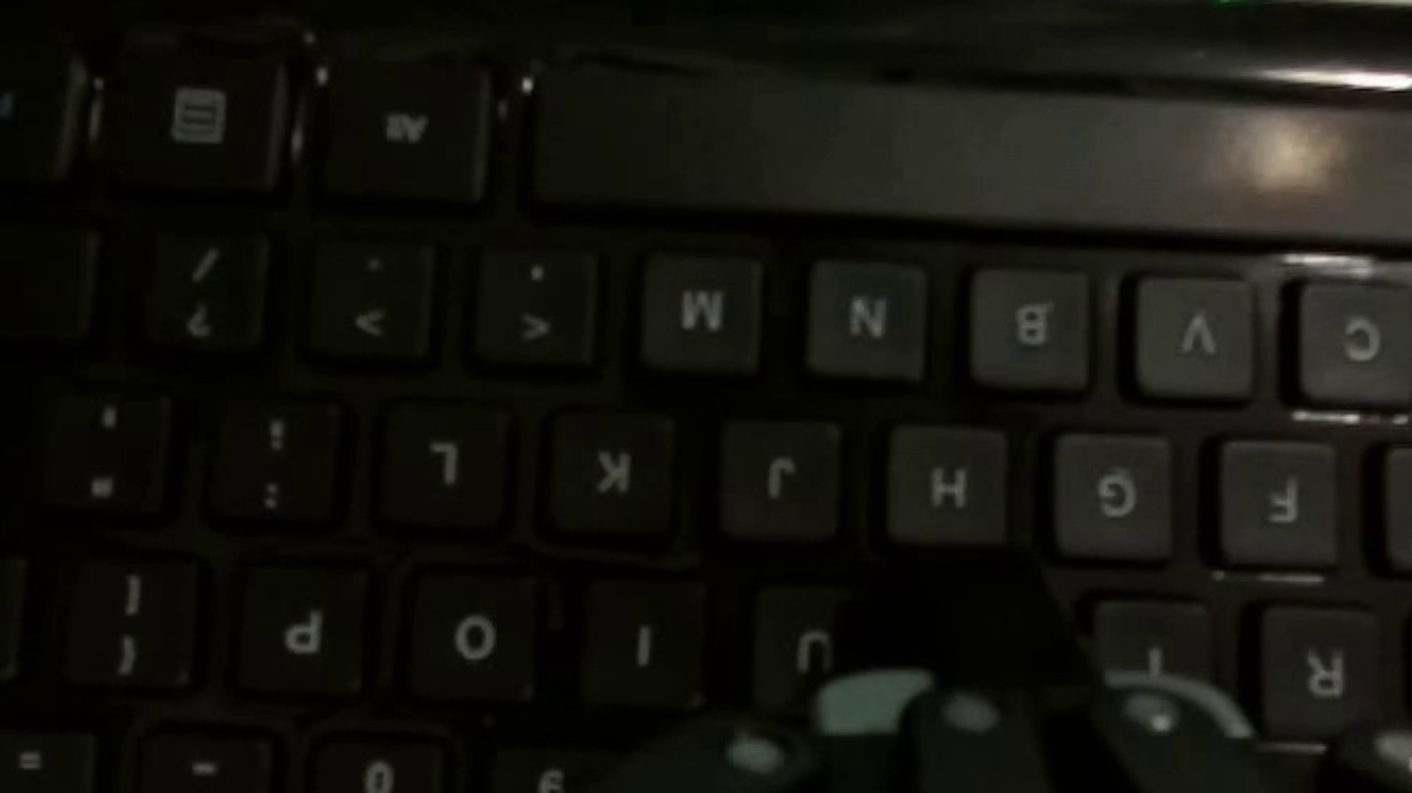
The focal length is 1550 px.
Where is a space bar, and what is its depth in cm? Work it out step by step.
Pixel: (1224, 172)
Edge pixels: (1006, 227), (1013, 92)
Apparent span = √((1013 − 1006)² + (227 − 92)²) = 135 px
Actual span ≈ 1.6 cm
Depth = focal length × actual span ÷ apparent span = 1550 × 1.6 ÷ 135 = 18.4 cm
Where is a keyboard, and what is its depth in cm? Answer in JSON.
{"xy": [117, 400], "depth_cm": 17.4}
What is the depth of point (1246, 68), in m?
0.183
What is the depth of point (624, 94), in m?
0.179
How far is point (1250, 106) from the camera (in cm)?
18.1
